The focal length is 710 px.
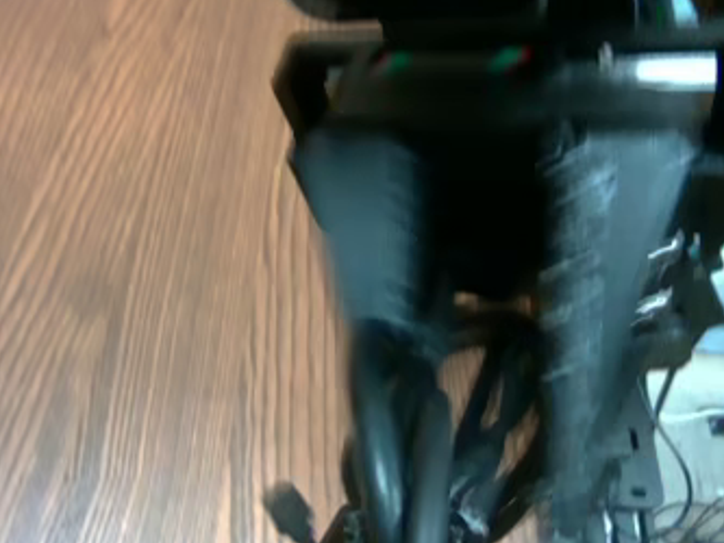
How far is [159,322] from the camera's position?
0.479 meters

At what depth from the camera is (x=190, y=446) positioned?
0.434m

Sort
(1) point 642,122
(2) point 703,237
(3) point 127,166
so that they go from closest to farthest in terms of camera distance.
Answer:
(1) point 642,122
(2) point 703,237
(3) point 127,166

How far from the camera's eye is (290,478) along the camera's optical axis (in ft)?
1.409

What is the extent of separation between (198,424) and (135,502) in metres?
0.057

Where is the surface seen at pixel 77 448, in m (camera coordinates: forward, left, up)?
(0.425, 0.167, -0.105)

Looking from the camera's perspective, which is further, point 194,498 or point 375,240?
point 194,498

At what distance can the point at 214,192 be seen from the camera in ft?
1.795

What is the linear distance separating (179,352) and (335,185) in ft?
1.165

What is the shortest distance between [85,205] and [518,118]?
0.454 meters

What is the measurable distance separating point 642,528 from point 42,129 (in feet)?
1.684

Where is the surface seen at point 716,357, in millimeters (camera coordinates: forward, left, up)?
(1522, -796, -193)

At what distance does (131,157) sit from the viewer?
0.556 meters

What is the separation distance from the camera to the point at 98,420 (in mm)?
436

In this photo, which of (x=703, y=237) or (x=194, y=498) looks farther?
(x=194, y=498)

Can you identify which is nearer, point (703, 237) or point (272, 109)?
point (703, 237)

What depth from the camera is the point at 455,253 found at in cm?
17.4

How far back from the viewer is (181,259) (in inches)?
20.03

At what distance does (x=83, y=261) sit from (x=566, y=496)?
0.447 meters

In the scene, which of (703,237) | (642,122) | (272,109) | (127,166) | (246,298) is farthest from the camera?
(272,109)

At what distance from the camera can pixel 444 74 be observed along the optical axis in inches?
5.64

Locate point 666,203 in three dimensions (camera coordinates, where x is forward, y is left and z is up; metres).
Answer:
(0.118, -0.052, 0.012)
